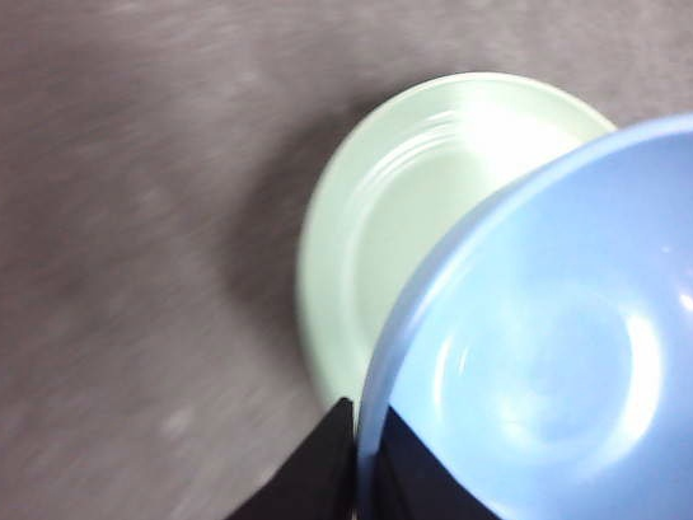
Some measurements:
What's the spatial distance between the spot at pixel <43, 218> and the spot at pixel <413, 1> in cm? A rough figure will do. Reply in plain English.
Straight-line distance, the spot at pixel <43, 218> to the spot at pixel <413, 1>: 21 centimetres.

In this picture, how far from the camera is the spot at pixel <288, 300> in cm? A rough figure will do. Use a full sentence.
Seen from the camera, the spot at pixel <288, 300> lies at a depth of 25 centimetres.

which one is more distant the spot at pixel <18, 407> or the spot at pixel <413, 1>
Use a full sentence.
Of the spot at pixel <18, 407> and the spot at pixel <413, 1>, the more remote from the camera is the spot at pixel <413, 1>.

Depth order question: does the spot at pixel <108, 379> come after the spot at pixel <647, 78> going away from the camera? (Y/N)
N

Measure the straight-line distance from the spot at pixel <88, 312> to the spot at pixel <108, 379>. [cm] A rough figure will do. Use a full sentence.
Measured in 3D, the distance from the spot at pixel <88, 312> to the spot at pixel <108, 379> is 3 centimetres.

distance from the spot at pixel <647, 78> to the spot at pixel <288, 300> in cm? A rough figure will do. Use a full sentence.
The estimated distance from the spot at pixel <288, 300> to the spot at pixel <647, 78> is 25 centimetres.

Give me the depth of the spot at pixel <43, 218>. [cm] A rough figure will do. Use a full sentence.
In camera coordinates, the spot at pixel <43, 218> has a depth of 23 centimetres.

